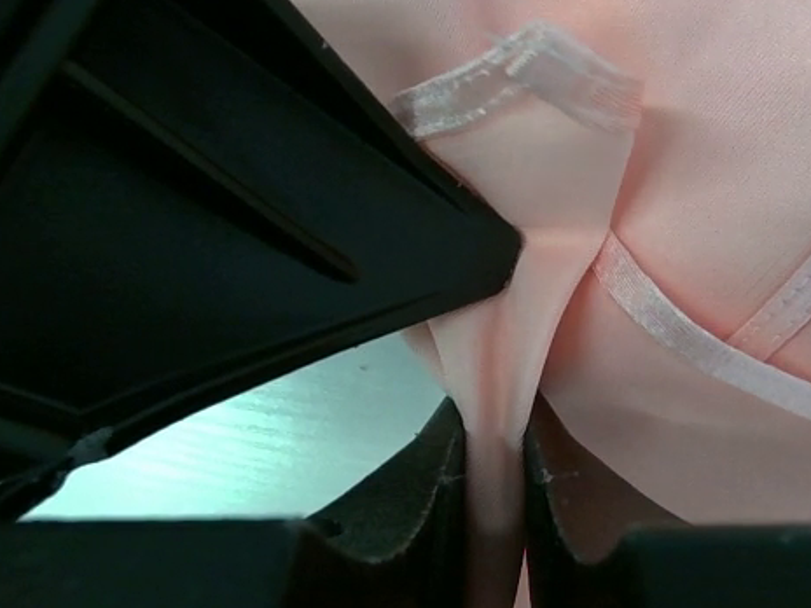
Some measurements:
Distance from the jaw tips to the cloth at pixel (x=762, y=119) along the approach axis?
0.018m
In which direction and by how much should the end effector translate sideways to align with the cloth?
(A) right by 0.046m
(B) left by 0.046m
(A) right by 0.046m
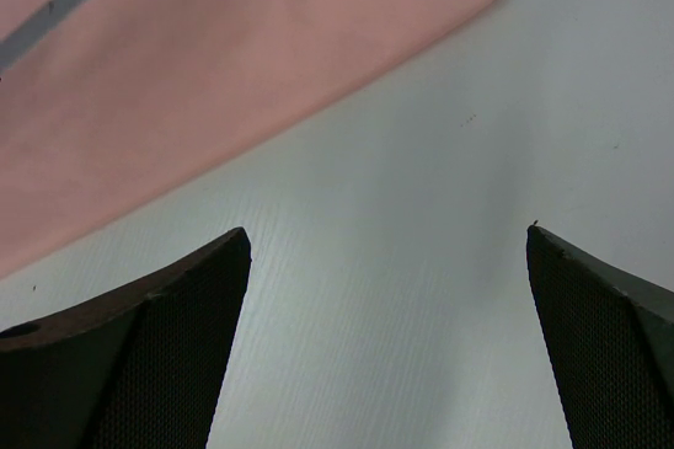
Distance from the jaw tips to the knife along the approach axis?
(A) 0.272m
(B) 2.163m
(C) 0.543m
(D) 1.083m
(A) 0.272m
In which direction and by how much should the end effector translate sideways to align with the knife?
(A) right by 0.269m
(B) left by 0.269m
(B) left by 0.269m
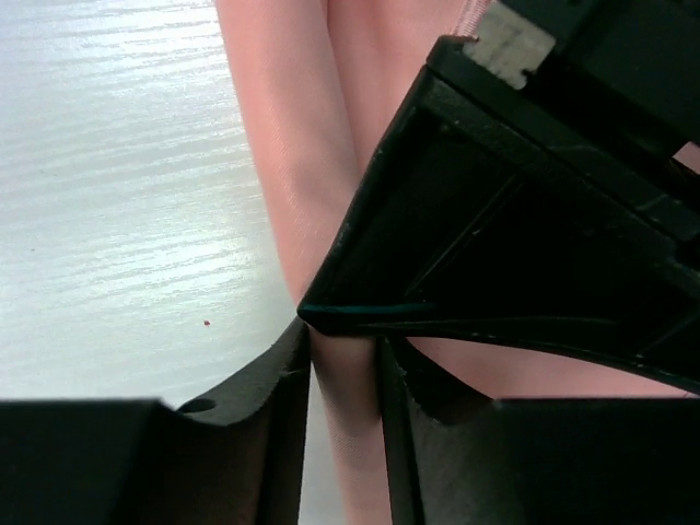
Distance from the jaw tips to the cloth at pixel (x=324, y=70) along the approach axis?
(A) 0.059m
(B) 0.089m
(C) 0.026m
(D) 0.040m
(D) 0.040m
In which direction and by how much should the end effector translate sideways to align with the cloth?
Left by 0.005m
